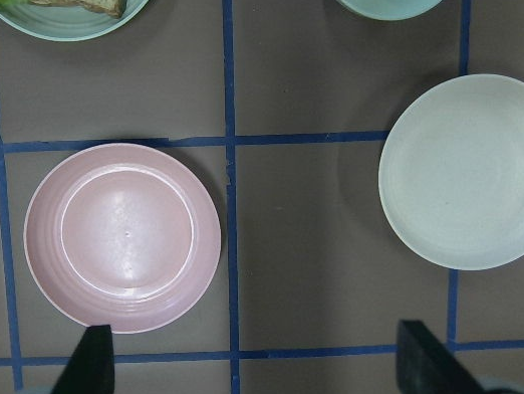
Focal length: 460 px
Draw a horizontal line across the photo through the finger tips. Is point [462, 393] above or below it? below
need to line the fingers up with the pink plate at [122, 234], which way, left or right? left
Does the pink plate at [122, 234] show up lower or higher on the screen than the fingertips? higher
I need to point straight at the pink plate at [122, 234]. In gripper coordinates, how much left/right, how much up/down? left: 113 millimetres; down: 52 millimetres
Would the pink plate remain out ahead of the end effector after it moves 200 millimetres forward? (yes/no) yes
